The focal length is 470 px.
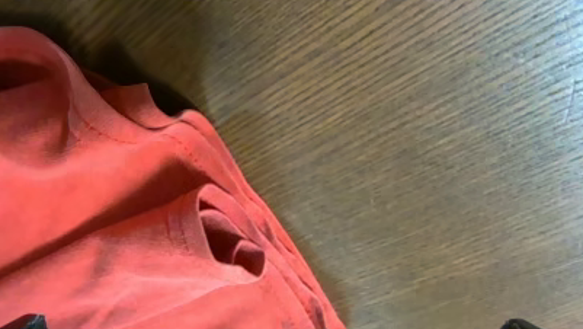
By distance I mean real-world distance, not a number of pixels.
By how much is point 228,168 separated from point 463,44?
84 mm

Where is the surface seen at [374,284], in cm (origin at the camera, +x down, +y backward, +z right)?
(5.1, -20.1, 3.5)

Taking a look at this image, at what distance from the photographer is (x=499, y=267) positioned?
0.189 metres

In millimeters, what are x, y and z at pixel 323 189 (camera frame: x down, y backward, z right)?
(9, -174, 12)

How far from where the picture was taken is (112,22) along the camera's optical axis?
14.4 centimetres

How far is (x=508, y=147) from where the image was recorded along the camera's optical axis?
158mm

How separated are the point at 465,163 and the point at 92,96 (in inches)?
4.84

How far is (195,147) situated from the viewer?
0.505 ft

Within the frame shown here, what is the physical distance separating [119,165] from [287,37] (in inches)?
2.73

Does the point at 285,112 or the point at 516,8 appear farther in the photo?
the point at 285,112

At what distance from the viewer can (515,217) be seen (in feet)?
0.573

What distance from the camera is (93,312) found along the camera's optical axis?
0.191 m

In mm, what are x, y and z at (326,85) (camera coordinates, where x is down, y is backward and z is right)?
(-25, -151, 11)

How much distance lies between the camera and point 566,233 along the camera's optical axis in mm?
177

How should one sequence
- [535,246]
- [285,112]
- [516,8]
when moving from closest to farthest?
[516,8] → [285,112] → [535,246]

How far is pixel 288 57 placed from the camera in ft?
0.481

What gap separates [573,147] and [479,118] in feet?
0.109

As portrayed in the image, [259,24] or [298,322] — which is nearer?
[259,24]

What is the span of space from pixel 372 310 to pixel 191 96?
0.124 metres

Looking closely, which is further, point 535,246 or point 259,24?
point 535,246

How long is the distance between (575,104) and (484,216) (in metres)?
0.049

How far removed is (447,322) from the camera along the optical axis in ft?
0.690

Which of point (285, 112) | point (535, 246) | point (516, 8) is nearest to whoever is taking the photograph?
point (516, 8)
